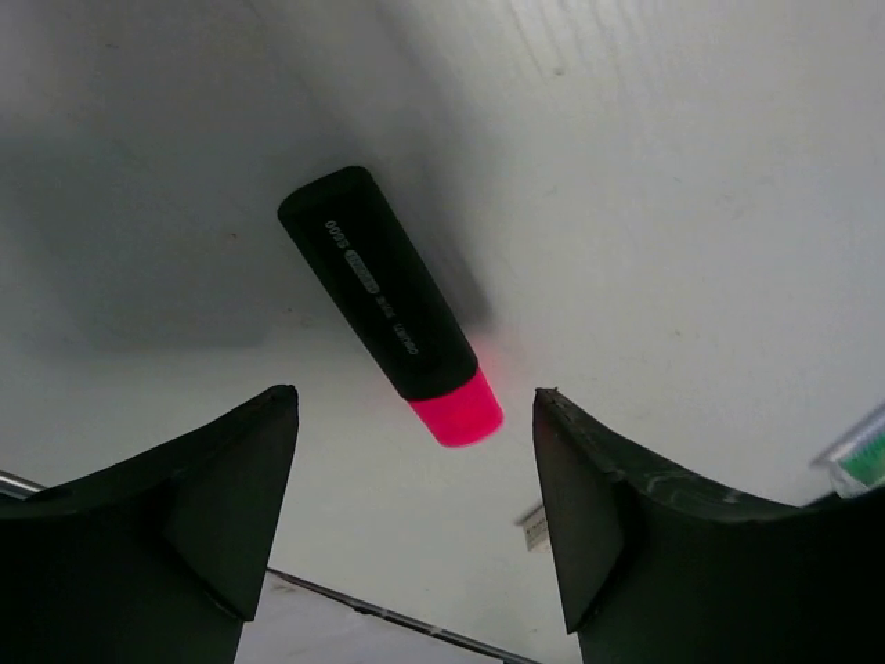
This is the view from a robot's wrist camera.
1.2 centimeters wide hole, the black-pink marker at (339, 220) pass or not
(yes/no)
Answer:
No
